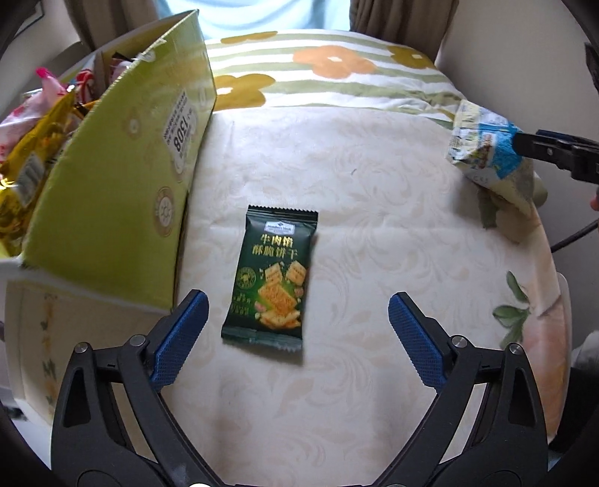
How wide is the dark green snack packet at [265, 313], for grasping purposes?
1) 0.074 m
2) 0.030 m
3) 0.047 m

3) 0.047 m

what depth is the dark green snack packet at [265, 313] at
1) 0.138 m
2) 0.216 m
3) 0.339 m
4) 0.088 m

1) 0.138 m

